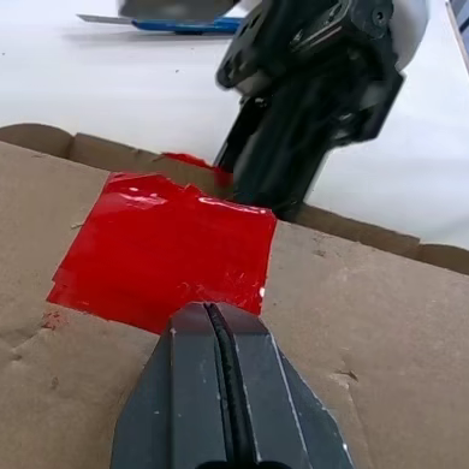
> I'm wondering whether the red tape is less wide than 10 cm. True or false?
True
